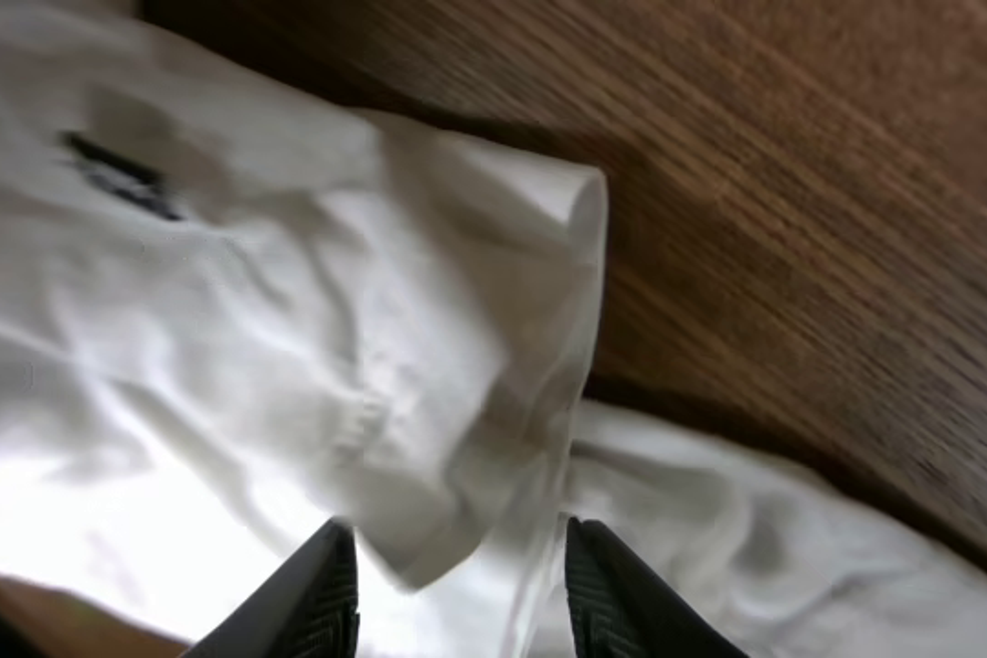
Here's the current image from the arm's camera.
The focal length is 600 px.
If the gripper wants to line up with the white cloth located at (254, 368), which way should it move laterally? left
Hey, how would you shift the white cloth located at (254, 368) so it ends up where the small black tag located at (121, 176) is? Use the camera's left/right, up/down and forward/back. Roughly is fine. 20 mm to the left / 33 mm up / 7 mm back
